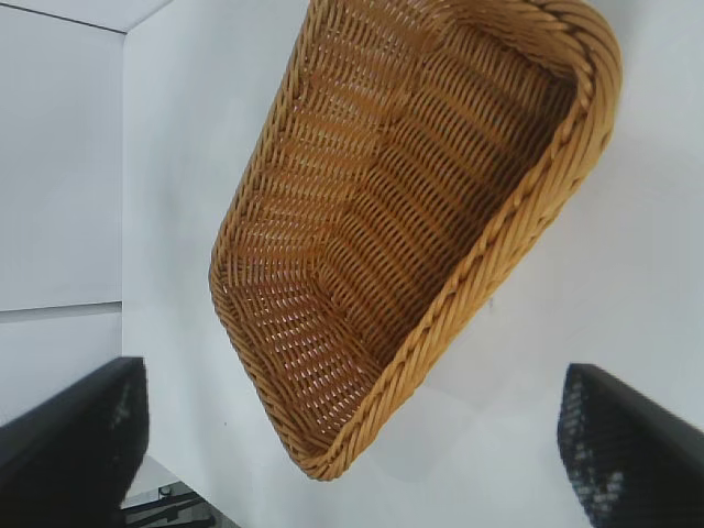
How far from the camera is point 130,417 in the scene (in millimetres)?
108

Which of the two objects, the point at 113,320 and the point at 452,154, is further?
the point at 113,320

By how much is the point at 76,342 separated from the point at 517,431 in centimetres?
70.7

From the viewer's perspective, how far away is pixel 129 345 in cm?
76.8

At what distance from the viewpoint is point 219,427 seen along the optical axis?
0.59 meters

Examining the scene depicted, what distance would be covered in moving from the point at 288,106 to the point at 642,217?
20.4 cm

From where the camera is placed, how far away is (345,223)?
0.40m

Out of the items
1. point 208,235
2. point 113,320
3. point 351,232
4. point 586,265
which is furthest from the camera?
point 113,320

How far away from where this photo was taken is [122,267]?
788 millimetres

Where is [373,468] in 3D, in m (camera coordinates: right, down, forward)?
(0.008, 0.147, 0.396)

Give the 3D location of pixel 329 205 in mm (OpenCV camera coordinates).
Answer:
(-23, -41, 389)

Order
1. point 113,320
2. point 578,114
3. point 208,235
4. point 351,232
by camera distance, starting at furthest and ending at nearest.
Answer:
1. point 113,320
2. point 208,235
3. point 351,232
4. point 578,114

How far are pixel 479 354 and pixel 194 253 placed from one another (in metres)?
0.40

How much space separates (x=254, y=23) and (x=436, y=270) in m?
0.33

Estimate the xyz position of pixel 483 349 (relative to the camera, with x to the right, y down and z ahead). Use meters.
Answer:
(0.071, 0.051, 0.323)

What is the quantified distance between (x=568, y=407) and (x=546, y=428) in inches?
7.85

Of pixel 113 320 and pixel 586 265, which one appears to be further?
pixel 113 320

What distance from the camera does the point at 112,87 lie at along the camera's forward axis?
2.608ft

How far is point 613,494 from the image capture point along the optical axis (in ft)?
0.33

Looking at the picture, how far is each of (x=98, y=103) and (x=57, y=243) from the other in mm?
207

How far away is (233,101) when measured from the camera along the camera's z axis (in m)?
0.55

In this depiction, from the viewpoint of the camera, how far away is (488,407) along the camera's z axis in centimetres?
32.2

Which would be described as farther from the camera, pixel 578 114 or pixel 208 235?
pixel 208 235
